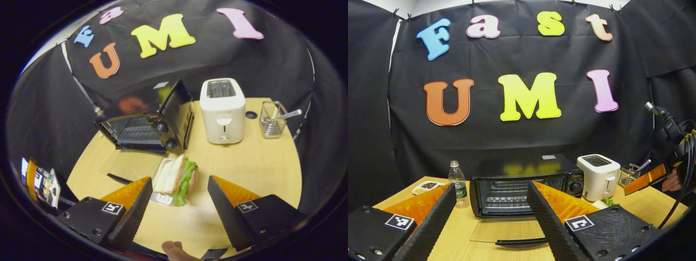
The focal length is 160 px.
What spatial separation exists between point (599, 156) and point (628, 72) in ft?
2.190

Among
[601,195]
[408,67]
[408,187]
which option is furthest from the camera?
[408,67]

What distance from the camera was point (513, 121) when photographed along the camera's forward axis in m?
0.837

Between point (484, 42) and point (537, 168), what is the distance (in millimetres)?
849

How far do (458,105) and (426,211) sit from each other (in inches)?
32.17

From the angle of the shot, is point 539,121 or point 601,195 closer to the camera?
point 601,195

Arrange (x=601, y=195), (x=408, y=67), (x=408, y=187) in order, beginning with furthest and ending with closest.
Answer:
(x=408, y=67) → (x=408, y=187) → (x=601, y=195)

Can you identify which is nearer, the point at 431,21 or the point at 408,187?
the point at 408,187

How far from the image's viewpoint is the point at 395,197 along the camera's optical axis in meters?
0.448

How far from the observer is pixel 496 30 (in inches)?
32.21

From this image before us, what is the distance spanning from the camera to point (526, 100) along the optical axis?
2.770ft

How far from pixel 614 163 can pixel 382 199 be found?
1185 mm

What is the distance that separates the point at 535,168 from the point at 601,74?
0.760m

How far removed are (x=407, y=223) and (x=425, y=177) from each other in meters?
0.862

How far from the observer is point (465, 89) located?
0.816 metres

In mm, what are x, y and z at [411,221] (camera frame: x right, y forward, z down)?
(-56, 59, 60)

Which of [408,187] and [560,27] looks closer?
[408,187]

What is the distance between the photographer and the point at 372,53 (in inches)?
20.53

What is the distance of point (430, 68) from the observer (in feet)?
2.592

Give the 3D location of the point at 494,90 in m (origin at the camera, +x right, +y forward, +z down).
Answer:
(-0.147, 0.831, -0.247)

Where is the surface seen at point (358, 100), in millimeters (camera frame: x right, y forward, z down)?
(-851, 496, -155)

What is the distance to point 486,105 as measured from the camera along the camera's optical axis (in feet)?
2.716

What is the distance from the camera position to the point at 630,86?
79.9 centimetres
